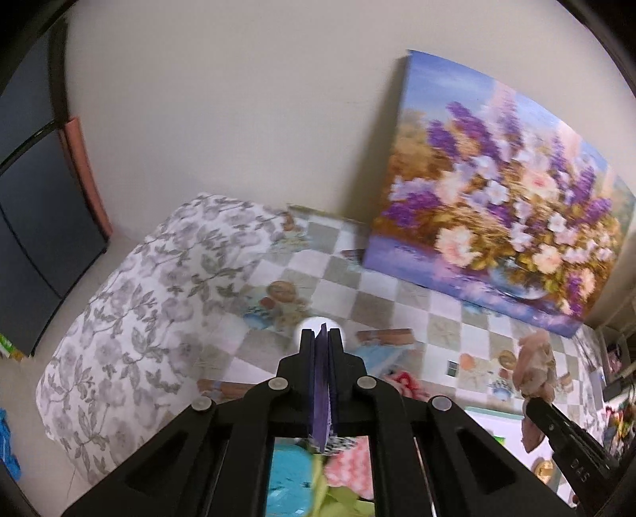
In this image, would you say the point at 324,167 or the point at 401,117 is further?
the point at 324,167

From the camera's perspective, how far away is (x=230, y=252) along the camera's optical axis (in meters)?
0.457

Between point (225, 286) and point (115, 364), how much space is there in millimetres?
249

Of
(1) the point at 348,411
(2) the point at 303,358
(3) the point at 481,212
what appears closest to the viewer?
(1) the point at 348,411

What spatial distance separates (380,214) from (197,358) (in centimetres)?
36.8

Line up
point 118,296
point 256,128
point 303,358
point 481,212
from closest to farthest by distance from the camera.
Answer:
point 303,358
point 481,212
point 118,296
point 256,128

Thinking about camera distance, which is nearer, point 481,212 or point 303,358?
point 303,358

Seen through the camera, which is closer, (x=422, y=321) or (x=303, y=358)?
(x=303, y=358)

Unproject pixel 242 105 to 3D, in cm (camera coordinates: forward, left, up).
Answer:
(42.0, 16.0, 36.2)

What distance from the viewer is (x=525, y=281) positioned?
34.0 cm

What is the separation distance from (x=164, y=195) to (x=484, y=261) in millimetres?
921

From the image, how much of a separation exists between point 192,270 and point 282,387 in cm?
41.5

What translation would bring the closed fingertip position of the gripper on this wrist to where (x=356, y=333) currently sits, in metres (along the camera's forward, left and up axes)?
(0.231, -0.060, -0.058)

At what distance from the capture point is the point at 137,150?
59.5cm

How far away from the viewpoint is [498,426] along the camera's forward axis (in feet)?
0.804

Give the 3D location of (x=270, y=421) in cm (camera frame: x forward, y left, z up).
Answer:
(6.5, 1.5, -4.6)

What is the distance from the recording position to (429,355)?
0.337 m

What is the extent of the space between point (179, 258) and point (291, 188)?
287 millimetres

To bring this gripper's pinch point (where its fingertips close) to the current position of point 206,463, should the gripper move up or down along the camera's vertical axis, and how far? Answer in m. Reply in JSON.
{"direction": "down", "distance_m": 0.019}

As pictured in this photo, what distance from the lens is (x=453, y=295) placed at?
16.13 inches

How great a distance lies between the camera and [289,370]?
0.293ft

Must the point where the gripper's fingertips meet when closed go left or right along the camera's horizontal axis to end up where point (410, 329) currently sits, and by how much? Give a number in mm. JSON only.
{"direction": "right", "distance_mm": 152}

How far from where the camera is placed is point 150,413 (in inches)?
9.68

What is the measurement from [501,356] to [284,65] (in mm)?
672

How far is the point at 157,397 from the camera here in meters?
0.264

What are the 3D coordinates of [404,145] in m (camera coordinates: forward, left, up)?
(0.321, -0.134, 0.196)

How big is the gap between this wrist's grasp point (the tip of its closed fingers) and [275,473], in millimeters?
154
